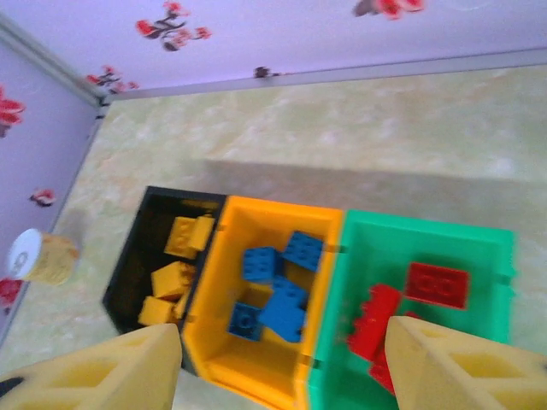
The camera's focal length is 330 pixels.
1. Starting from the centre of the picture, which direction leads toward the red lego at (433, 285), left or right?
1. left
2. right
2. right
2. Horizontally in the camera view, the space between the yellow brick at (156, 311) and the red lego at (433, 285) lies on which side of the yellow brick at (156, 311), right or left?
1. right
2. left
1. right
